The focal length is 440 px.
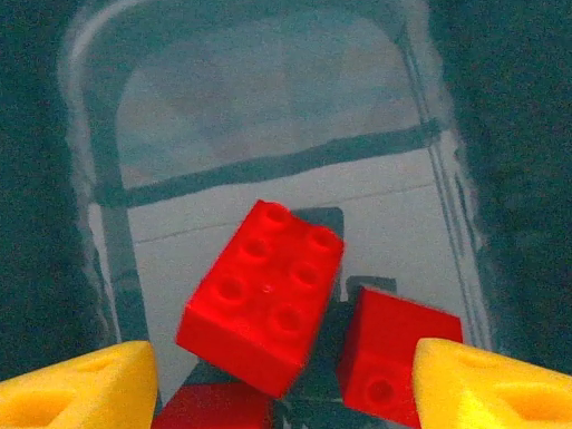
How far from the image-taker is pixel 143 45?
0.160 metres

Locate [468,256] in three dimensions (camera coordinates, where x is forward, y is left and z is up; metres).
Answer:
(0.152, -0.063, -0.014)

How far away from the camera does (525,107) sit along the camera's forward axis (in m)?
0.123

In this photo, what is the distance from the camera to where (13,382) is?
7.2cm

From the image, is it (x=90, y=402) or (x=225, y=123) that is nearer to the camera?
(x=90, y=402)

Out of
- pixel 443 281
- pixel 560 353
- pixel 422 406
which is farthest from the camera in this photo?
pixel 443 281

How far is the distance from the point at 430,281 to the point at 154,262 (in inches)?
3.85

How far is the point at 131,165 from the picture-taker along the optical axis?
15.9 cm

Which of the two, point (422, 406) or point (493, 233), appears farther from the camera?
point (493, 233)

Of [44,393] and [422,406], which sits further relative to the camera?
[422,406]

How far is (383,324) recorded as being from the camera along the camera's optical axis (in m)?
0.134

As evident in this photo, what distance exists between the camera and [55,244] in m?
0.154

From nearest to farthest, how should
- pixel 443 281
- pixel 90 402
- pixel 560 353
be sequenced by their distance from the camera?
pixel 90 402 → pixel 560 353 → pixel 443 281

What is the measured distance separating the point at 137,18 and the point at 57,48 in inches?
1.25

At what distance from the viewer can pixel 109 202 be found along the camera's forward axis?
159mm

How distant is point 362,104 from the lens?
15.6cm

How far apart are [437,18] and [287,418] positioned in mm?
151

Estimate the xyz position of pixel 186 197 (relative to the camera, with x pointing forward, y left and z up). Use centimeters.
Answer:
(15.8, 3.6, 0.6)

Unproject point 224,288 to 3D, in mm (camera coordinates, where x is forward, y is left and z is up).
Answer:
(126, 18, -21)

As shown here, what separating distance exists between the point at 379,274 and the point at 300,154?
5.0 cm

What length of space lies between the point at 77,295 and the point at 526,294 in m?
0.152

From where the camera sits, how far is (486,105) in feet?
0.466

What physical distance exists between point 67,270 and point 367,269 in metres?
0.106
